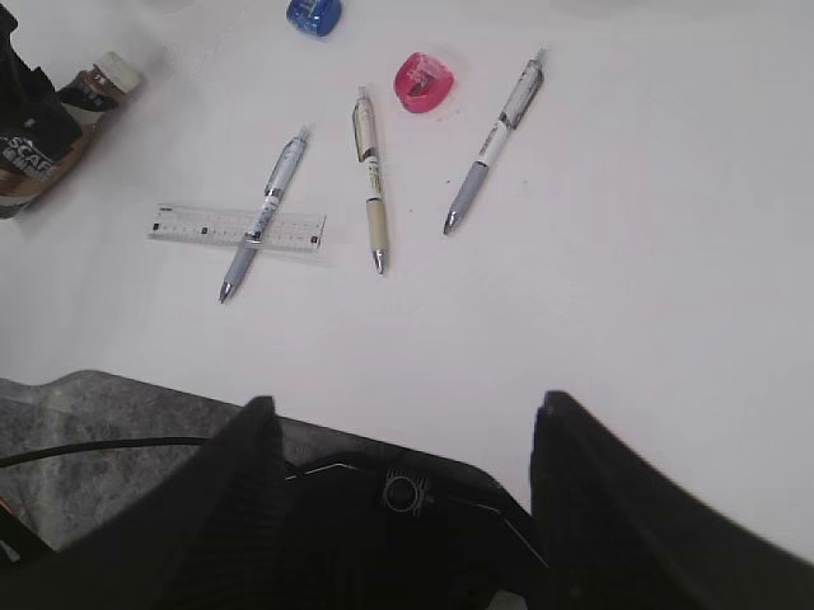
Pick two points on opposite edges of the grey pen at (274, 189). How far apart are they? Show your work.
True size: about 15.0 cm
Edges: (221, 302), (304, 127)
Size in pixels = sqrt((304 - 221)^2 + (302 - 127)^2) = 194 px
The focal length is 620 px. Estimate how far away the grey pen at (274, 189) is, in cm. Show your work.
Depth = focal length * true size / size in pixels = 620 * 15.0 / 194 = 47.9 cm
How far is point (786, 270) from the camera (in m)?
0.373
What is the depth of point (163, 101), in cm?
53.8
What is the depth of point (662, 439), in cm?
37.1
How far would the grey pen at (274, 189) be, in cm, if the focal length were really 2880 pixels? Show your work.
Depth = focal length * true size / size in pixels = 2880 * 15.0 / 194 = 222.7 cm
